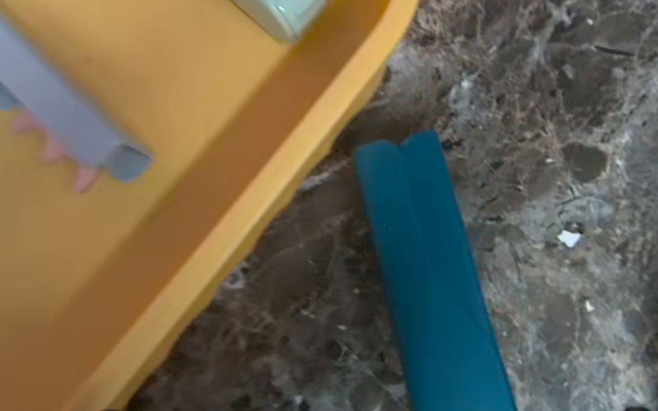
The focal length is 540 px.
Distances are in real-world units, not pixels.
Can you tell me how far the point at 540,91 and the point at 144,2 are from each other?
17.9 centimetres

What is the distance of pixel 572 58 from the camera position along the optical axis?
0.218 metres

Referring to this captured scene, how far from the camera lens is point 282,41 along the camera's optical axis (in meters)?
0.228

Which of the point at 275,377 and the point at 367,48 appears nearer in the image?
the point at 367,48

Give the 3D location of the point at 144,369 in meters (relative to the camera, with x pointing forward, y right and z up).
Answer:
(0.150, -0.047, -0.038)

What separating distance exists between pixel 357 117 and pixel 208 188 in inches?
2.61

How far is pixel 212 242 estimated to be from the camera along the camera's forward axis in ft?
0.481

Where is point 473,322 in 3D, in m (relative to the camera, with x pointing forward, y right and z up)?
(0.181, 0.048, -0.035)

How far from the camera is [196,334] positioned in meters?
0.217

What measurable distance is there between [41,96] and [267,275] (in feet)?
0.343

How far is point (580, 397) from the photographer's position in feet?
0.643

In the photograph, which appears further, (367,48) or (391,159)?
(391,159)

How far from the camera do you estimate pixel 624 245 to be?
0.665 feet

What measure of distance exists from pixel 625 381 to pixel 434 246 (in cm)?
8.4

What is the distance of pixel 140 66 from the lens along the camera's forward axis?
0.774 feet

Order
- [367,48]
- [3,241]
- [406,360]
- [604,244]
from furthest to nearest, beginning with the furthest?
1. [3,241]
2. [604,244]
3. [406,360]
4. [367,48]

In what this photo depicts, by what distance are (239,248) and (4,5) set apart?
187 mm

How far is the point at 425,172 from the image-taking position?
0.192 m

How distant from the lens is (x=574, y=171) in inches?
8.27

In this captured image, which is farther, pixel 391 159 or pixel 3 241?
pixel 3 241

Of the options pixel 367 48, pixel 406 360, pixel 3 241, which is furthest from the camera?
pixel 3 241

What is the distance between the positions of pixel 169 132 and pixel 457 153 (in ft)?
0.394

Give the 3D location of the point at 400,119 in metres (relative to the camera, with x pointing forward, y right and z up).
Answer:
(0.223, 0.031, 0.035)
